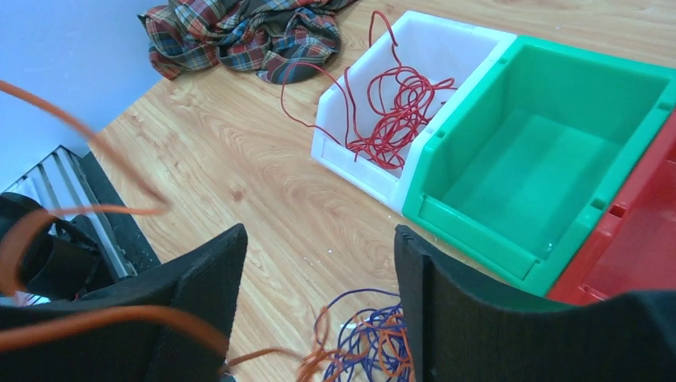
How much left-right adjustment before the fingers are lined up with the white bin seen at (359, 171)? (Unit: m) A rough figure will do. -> Right by 0.03 m.
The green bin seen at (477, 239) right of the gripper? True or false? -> True.
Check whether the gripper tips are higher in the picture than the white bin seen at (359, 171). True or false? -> False.
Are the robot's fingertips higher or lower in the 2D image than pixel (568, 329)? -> Higher.
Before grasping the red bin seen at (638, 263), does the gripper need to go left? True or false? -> False.
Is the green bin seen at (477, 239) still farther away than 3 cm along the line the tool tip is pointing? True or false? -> True.
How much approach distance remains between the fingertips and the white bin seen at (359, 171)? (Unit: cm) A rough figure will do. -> 14 cm.
